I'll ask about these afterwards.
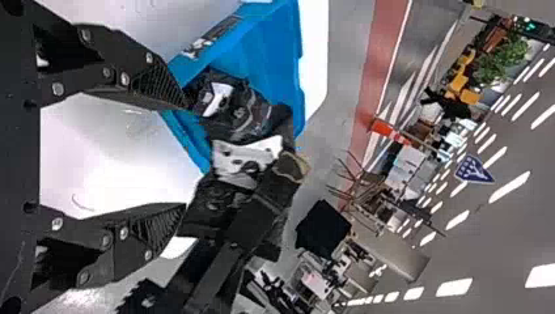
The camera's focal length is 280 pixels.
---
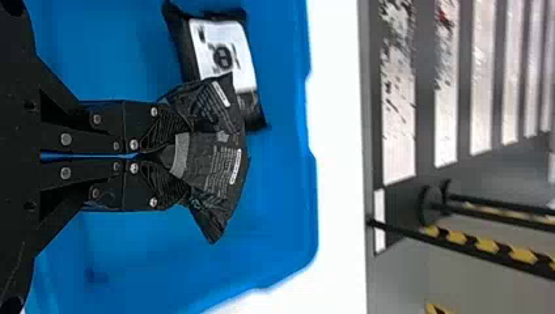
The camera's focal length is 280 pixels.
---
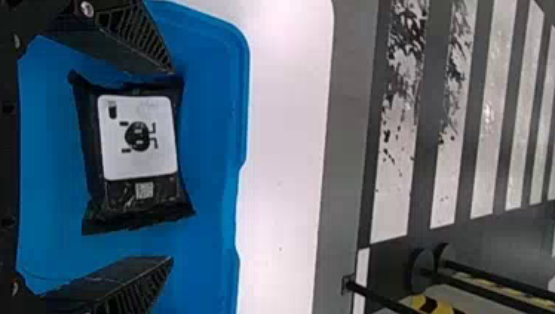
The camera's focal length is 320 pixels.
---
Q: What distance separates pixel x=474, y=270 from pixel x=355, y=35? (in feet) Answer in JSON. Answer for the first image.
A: {"result_ft": 14.0}
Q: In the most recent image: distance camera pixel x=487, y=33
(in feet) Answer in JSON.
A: {"result_ft": 8.6}
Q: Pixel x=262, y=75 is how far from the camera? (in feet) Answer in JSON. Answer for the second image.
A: {"result_ft": 1.0}
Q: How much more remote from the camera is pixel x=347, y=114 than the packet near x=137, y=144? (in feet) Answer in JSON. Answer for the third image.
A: {"result_ft": 4.4}
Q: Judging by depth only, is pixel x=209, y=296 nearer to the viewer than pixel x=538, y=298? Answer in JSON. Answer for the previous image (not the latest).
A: {"result": true}
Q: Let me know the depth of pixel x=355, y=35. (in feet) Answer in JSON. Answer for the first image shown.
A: {"result_ft": 8.5}
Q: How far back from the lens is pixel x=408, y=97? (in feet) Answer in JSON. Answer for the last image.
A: {"result_ft": 6.4}
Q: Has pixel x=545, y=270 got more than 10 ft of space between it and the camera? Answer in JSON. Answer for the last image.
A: {"result": true}
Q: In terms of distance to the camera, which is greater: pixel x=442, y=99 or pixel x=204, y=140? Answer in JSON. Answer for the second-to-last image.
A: {"result": "pixel x=442, y=99"}
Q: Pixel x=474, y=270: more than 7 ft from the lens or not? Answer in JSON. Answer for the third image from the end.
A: {"result": true}
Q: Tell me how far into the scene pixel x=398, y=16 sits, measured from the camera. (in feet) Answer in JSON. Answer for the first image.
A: {"result_ft": 10.3}
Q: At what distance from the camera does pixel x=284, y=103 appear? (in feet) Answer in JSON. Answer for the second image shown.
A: {"result_ft": 1.0}
